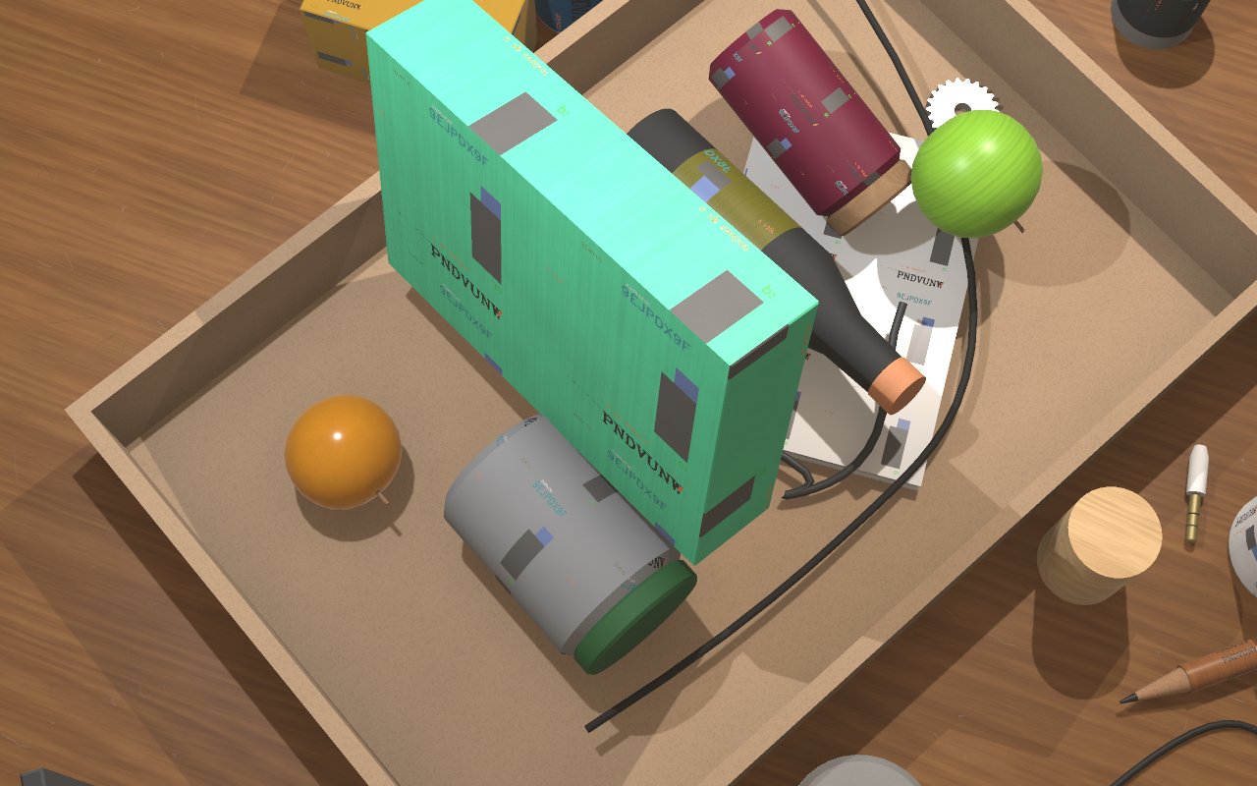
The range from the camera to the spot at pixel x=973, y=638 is 101 centimetres.
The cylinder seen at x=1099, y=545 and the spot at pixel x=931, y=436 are 13 centimetres apart.
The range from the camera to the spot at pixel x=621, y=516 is 94 centimetres.
